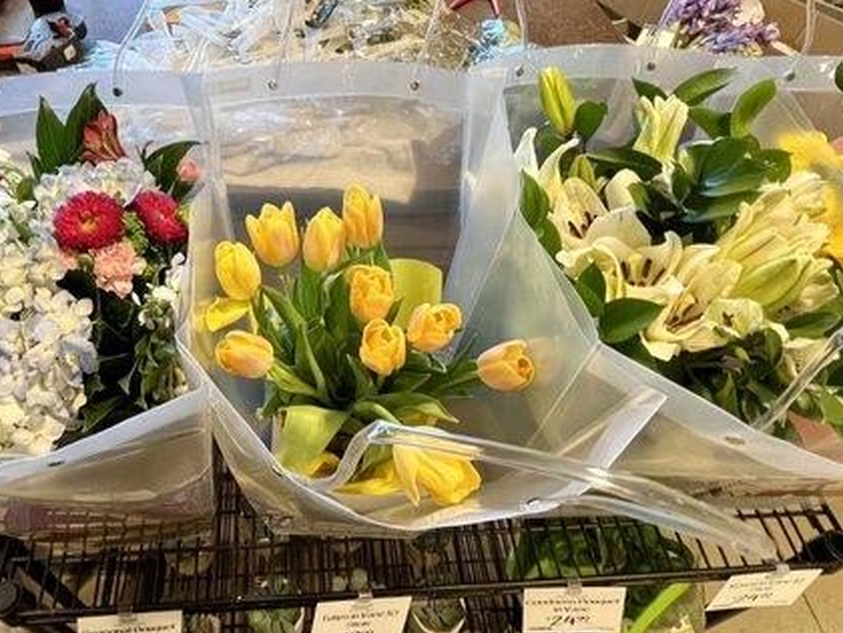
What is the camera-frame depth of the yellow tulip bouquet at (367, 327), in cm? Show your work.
Edges: (218, 242), (473, 495)
True size across the line of sight ≈ 30.3 cm
Size in the image = √((473 - 218)² + (495 - 242)²) = 359 px
Focal length ≈ 630 px
Distance = focal length × true size / size in the image = 630 × 30.3 / 359 = 53.2 cm
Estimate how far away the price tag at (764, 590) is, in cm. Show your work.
Edges: (706, 610), (821, 570)
True size across the line of sight ≈ 11.7 cm
Size in the image = √((821 - 706)² + (610 - 570)²) = 122 px
Distance = focal length × true size / size in the image = 630 × 11.7 / 122 = 60.4 cm
